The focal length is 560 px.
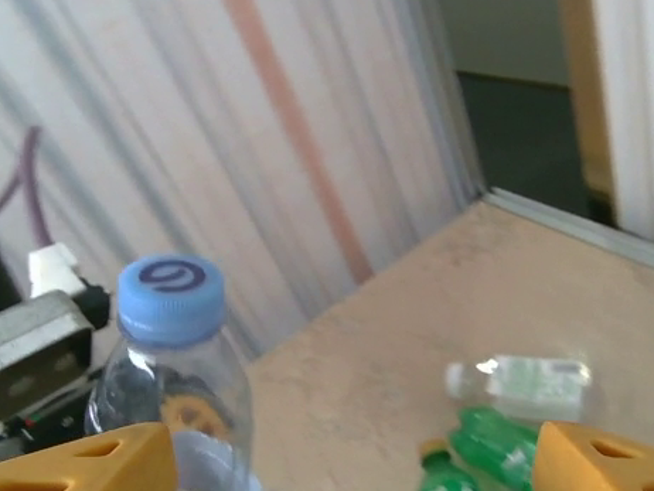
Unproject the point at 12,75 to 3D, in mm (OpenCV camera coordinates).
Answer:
(-356, -192, 642)

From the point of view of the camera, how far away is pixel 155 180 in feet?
2.473

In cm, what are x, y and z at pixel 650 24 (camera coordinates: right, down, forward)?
(37.3, -25.5, 62.3)

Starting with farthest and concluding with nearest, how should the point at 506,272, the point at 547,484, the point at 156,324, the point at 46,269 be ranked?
1. the point at 506,272
2. the point at 46,269
3. the point at 156,324
4. the point at 547,484

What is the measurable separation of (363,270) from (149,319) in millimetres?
813

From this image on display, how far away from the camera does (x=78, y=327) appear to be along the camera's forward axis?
0.732 ft

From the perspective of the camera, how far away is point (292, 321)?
0.933 m

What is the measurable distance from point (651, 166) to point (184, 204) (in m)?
0.643

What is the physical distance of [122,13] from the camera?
67.1cm

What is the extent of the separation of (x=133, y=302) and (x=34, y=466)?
90mm

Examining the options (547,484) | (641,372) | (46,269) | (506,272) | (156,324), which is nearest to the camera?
(547,484)

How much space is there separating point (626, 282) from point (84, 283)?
651mm

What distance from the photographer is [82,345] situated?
233 mm

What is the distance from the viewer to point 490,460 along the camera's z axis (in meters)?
0.518

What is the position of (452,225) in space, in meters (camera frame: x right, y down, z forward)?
(0.209, -0.033, 0.920)

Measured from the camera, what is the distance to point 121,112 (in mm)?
707

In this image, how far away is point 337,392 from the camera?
72.7 cm

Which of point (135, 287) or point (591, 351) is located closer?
point (135, 287)

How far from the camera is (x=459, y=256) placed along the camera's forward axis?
851 mm

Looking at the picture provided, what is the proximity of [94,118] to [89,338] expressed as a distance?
53.7cm

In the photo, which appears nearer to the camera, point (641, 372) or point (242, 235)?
point (641, 372)

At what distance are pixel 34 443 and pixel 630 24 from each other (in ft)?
2.369
